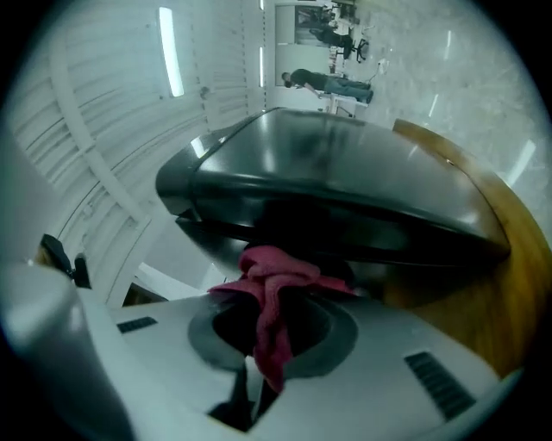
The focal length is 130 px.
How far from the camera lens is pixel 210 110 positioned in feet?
6.068

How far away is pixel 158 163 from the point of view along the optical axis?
1.380 m

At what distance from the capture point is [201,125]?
192.3 centimetres

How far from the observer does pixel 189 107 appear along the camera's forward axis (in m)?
1.502

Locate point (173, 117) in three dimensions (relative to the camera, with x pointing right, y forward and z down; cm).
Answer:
(-146.3, 133.5, -145.5)

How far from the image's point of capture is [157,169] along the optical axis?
4.570 ft

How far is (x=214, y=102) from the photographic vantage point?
175.7 centimetres

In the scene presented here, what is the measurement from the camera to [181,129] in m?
1.562

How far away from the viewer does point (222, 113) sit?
232.5 cm

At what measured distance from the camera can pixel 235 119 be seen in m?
2.887
